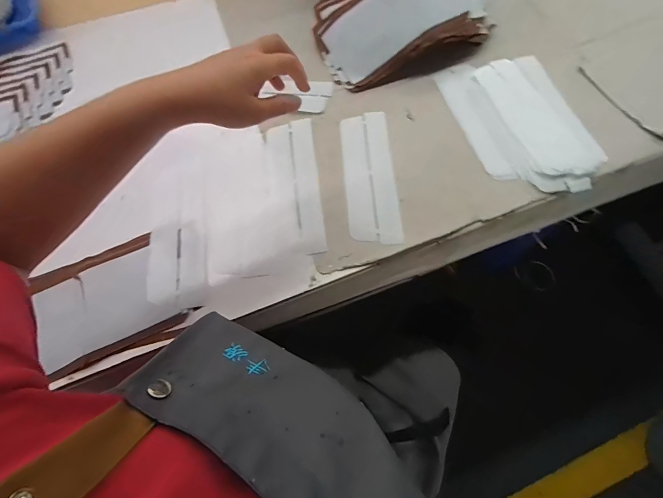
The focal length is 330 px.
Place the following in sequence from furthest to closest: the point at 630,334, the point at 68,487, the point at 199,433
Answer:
the point at 630,334 > the point at 199,433 > the point at 68,487

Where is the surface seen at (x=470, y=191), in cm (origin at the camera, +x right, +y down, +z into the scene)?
(19.3, -8.0, 45.9)

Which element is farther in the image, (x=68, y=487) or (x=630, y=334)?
(x=630, y=334)

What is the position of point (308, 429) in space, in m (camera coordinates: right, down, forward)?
(-0.017, 0.131, 0.242)

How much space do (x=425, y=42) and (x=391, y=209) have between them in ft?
0.954

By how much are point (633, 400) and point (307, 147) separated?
4.241 ft

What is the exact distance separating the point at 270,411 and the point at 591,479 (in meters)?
1.185

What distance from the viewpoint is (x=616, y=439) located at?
0.993 meters

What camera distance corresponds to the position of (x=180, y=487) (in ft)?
0.573

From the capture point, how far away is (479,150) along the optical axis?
0.488 metres

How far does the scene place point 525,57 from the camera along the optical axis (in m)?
0.563

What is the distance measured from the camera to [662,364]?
1046 mm

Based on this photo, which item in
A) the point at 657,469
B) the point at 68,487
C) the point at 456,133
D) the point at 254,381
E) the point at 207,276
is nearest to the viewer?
the point at 68,487

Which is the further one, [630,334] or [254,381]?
[630,334]

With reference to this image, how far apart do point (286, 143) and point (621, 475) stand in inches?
50.62

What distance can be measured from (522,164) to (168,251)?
49.8 cm

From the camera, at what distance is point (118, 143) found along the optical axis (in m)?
0.256

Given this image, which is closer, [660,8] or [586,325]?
[660,8]

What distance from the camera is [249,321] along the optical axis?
399 mm

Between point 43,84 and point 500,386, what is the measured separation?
1441 mm

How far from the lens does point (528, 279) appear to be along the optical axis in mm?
1215

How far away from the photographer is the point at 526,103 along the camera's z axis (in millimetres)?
499

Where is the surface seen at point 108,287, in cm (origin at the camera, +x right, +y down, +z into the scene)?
(-28.0, 4.8, 42.2)
